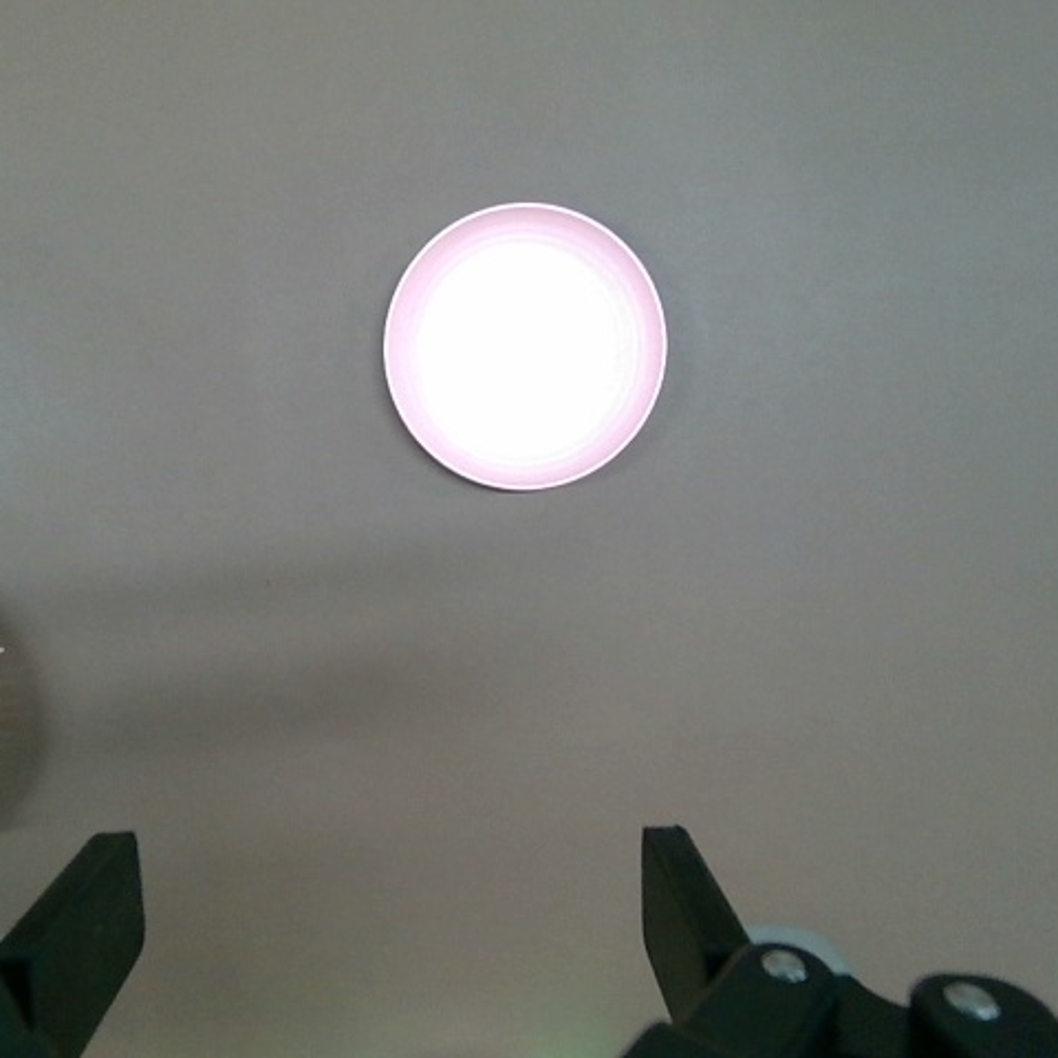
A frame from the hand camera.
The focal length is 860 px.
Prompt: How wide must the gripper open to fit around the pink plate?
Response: I'd estimate 196 millimetres.

